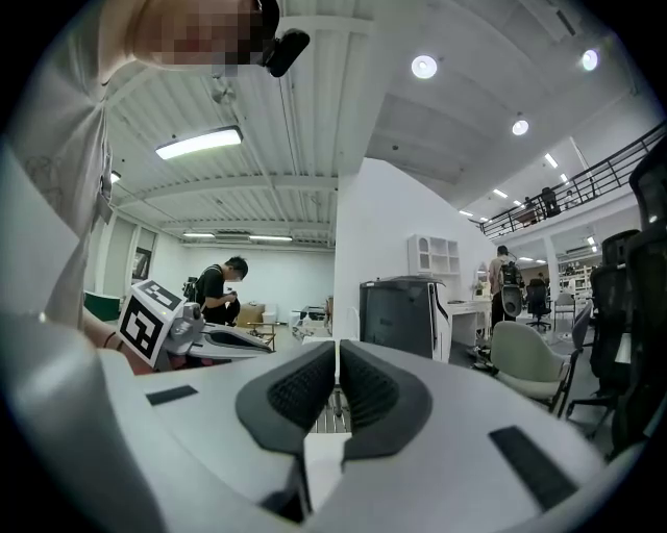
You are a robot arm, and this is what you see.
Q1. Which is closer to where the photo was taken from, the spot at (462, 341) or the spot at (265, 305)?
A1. The spot at (462, 341)

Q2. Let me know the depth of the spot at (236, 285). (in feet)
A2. About 15.0 feet

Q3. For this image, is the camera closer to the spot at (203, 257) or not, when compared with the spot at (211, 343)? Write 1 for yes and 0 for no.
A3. 0

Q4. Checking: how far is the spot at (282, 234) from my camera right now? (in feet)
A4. About 13.6 feet

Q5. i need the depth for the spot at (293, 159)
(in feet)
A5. About 6.1 feet

